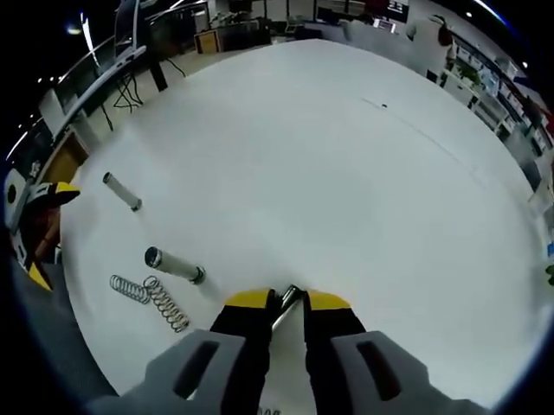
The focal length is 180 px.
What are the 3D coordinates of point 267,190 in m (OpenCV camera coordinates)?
(-0.015, -0.019, 0.166)

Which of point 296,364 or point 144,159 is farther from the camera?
point 144,159

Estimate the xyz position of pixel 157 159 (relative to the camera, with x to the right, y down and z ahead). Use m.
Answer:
(-0.167, -0.069, 0.195)

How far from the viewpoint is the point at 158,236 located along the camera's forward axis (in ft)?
0.48

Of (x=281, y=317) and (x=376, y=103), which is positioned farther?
(x=376, y=103)

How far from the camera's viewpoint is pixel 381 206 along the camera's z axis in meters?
0.16

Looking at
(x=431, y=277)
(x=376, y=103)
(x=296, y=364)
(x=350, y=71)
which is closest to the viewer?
(x=296, y=364)

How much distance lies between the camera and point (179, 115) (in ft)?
0.80

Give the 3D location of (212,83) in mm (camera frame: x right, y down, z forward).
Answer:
(-154, -277, 303)

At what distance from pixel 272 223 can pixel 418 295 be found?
5.77 inches

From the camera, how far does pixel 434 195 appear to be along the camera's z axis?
0.534 ft

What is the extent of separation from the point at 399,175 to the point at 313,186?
0.10 meters

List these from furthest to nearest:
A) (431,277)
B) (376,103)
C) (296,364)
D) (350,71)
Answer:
1. (350,71)
2. (376,103)
3. (431,277)
4. (296,364)

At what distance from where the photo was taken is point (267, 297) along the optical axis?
0.10 metres

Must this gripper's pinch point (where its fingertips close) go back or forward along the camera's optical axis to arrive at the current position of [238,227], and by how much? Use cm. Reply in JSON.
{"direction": "forward", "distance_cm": 2.4}

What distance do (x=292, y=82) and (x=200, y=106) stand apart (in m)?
0.17

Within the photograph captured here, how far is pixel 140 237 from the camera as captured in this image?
14.5 centimetres

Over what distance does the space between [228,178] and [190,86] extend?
328 mm

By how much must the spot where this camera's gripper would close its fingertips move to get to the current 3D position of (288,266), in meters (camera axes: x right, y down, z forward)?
(0.000, -0.020, 0.009)

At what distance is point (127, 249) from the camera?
138mm

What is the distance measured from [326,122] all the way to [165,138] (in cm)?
23.1

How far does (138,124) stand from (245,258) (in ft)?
1.20

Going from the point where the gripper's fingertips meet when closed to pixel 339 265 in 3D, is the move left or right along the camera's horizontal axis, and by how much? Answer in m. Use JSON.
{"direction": "right", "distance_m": 0.039}

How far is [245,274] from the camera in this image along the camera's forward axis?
0.13 metres

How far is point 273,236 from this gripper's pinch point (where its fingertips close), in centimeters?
4.8

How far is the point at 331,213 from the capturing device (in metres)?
0.15

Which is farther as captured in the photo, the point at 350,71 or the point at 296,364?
the point at 350,71
